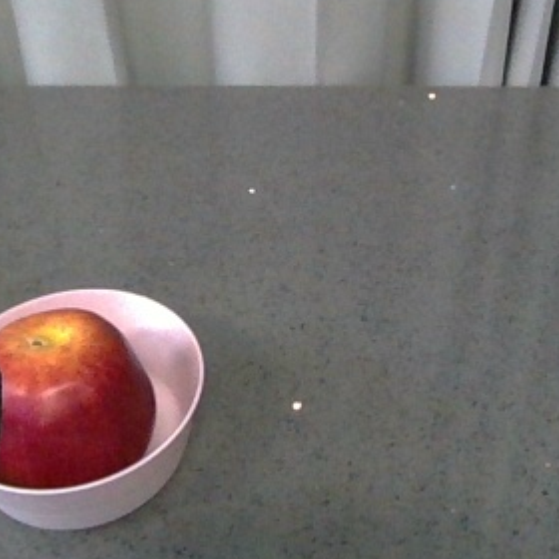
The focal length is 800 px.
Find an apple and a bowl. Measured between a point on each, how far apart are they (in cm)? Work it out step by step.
Apple: at (78, 404), depth ≈ 33.2 cm
Bowl: at (164, 344), depth ≈ 41.0 cm
Difference across the image ≈ 2.8 cm
Depth difference = 41.0 - 33.2 = 7.8 cm
Distance = sqrt(difference across the image^2 + depth difference^2) = sqrt(2.8^2 + 7.8^2) = 8.3 cm
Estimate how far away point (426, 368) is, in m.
0.425
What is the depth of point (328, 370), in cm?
42.6
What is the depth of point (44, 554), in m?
0.339
